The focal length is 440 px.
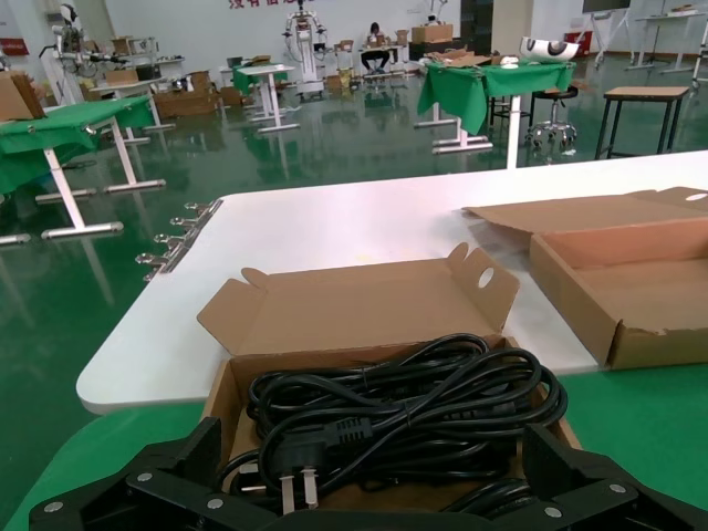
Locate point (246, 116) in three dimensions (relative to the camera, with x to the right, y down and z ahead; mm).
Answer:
(-1551, -2162, 6410)

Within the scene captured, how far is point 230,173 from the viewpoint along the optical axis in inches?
155.21

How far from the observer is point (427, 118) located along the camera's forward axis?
5.08 m

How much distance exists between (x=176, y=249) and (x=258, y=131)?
5.16 metres

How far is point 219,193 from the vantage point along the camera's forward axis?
3479 millimetres

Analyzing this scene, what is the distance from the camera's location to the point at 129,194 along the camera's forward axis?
367.3 centimetres

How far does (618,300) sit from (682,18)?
6.78 meters

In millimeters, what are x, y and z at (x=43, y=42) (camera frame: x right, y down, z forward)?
(-3633, -2602, 5072)

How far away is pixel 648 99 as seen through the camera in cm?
244.4

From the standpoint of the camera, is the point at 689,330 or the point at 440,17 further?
the point at 440,17

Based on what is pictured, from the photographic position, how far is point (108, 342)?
486 millimetres

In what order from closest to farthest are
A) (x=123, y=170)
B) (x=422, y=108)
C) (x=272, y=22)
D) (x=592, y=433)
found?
1. (x=592, y=433)
2. (x=422, y=108)
3. (x=123, y=170)
4. (x=272, y=22)

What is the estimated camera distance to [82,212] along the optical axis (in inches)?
130.95

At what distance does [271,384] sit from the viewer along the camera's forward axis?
1.070 feet

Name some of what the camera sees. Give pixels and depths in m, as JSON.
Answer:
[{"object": "pronged plug", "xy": [295, 448], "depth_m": 0.270}]

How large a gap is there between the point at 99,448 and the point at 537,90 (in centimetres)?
292.5

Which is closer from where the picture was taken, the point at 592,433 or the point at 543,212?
the point at 592,433

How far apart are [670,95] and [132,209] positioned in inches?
142.43
